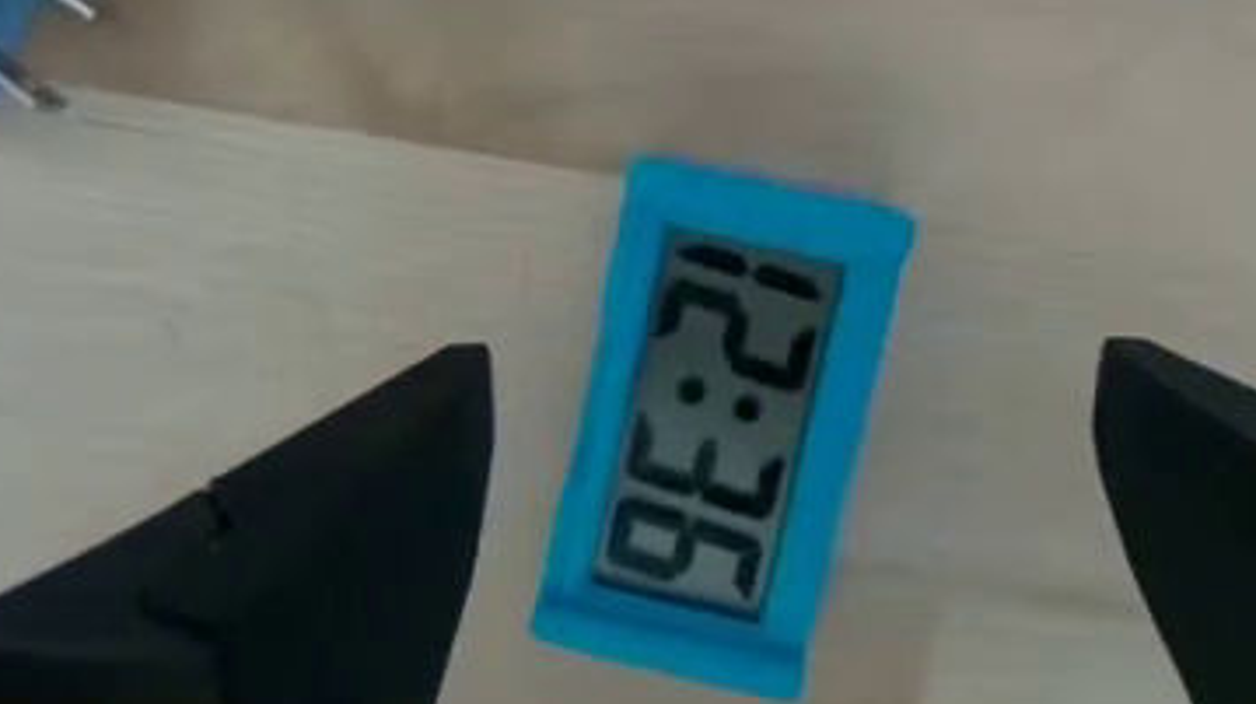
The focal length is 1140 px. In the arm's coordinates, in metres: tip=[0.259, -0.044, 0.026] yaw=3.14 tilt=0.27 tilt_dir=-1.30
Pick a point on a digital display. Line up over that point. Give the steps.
Digital display: pixel (746, 299)
Going straight down, the gripper lands at: (802, 330)
Gap right in the image ≈ -0.007 m
Gap up in the image ≈ 0.003 m
Image right, in the arm's axes = (cos(yaw), sin(yaw)) = (cos(3.14), sin(3.14)) = (-1.000, 0.002)
Image up, in the arm's axes = (-sin(yaw), cos(yaw)) = (-0.002, -1.000)
Move = gap right × image right + gap up × image up = -0.007 × (-1.000, 0.002) + 0.003 × (-0.002, -1.000) = (0.007, -0.003) m
New position = tip + move = (0.259, -0.044) + (0.007, -0.003) = (0.266, -0.047) m
Distance to move = √(0.007² + (-0.003)²) = 0.008 m
Lined up before moving (within 0.02 m)? 0.008 < 0.02, so yes
